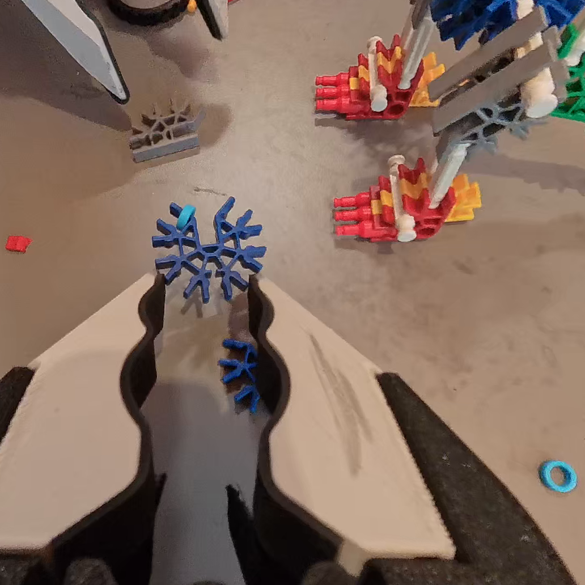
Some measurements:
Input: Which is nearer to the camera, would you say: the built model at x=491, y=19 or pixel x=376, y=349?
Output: The built model at x=491, y=19 is closer to the camera.
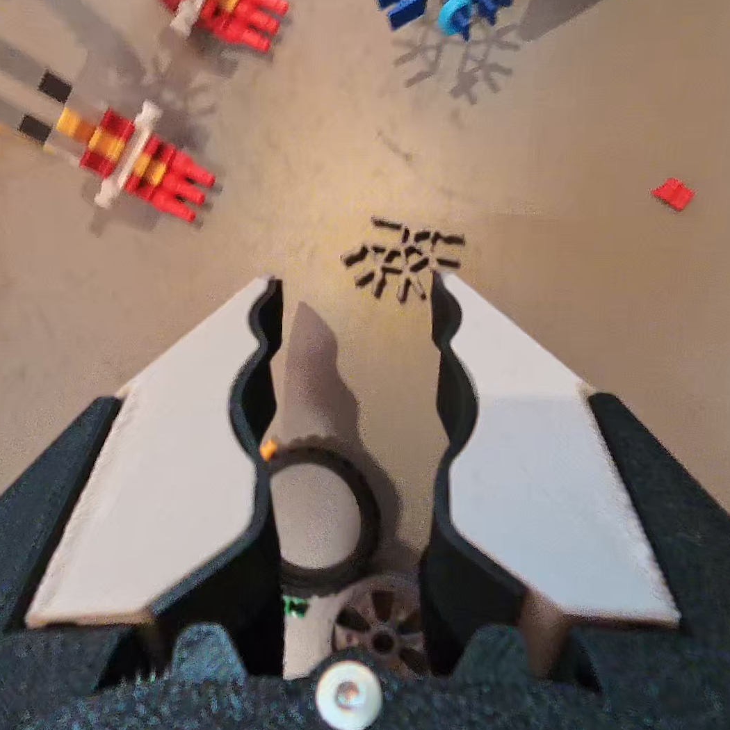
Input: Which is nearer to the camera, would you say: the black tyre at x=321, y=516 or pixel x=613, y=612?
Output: Pixel x=613, y=612 is closer to the camera.
